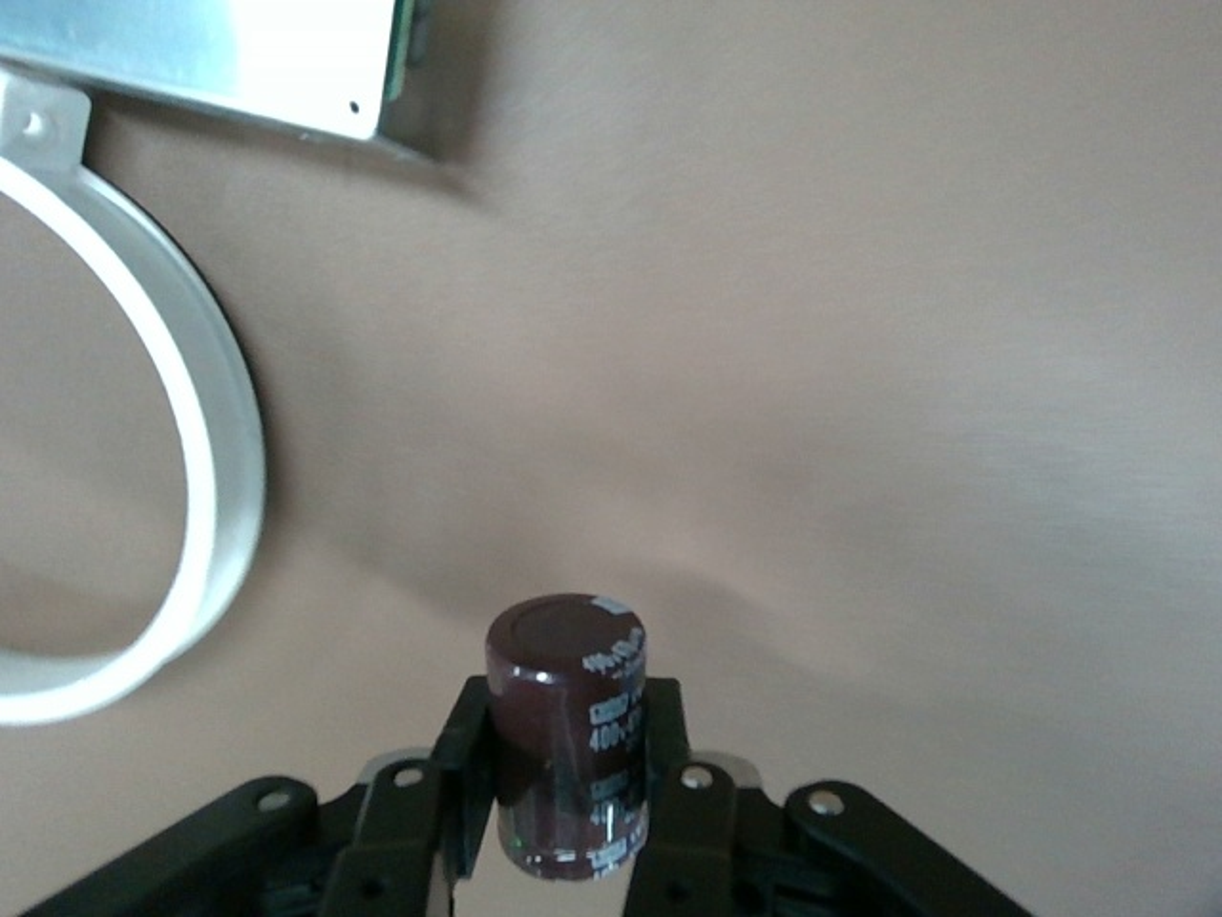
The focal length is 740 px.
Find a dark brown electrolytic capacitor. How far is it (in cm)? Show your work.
Pixel: (566, 736)
Edges: (565, 594), (568, 879)
Size in pixels = sqrt((568 - 565)^2 + (879 - 594)^2) = 285 px
True size ≈ 5.2 cm
Depth = focal length * true size / size in pixels = 740 * 5.2 / 285 = 13.5 cm
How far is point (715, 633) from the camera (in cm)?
21.0
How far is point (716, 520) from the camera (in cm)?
20.2
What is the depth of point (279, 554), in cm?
21.9
